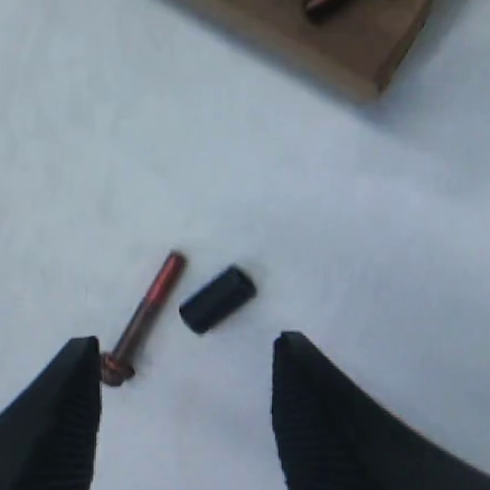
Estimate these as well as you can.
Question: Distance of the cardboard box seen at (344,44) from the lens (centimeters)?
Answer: 23.8cm

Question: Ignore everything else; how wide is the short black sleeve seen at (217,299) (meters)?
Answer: 0.018m

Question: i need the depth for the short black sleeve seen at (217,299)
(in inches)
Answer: 10.0in

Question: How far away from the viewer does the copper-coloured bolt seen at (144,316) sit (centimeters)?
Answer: 26.9cm

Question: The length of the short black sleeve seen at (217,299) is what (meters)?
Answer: 0.038m

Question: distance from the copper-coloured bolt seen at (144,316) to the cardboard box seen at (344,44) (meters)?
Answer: 0.155m

